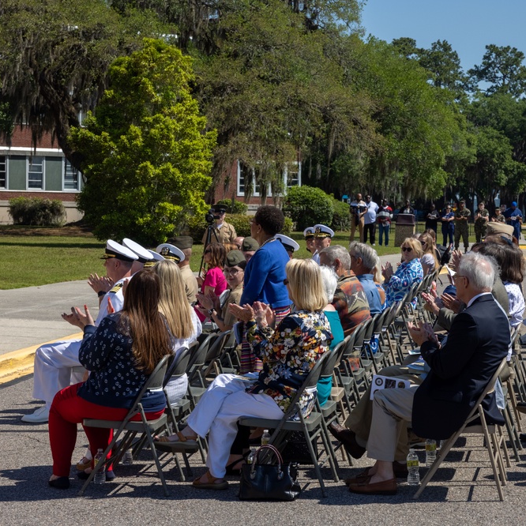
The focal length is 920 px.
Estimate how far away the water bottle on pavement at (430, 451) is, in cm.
600.4
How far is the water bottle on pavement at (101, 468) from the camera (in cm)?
589.5
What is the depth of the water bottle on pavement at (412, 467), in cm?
585.9
